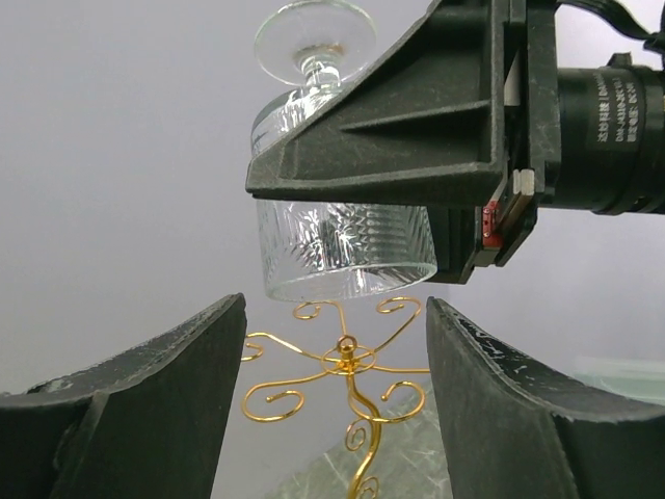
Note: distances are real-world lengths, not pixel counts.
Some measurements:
As the crow flies, the point at (96, 187) to the point at (327, 131) is 47 cm.
The z-distance from the camera to the point at (96, 187) is 53 cm.
Measured in 3D, the distance from the point at (548, 434) to the point at (177, 376) is 7 cm.
